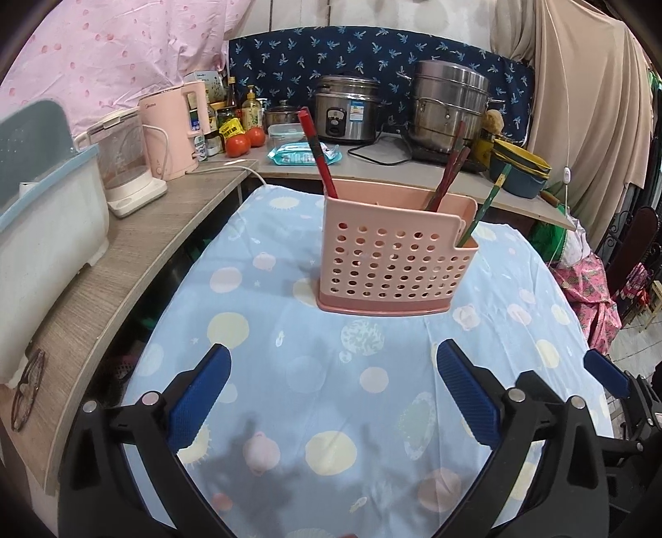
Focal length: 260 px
The distance between the lens and the spot at pixel x=340, y=343 is 28 cm.
Along the camera's viewing axis, the spot at pixel x=478, y=234 is 49 cm out.
Between the spot at pixel x=240, y=162 and the spot at pixel x=345, y=84, the lens is nearest to the spot at pixel x=240, y=162.
The spot at pixel x=167, y=130 and the spot at pixel x=473, y=136 differ in depth, and the closer of them is the spot at pixel x=167, y=130.
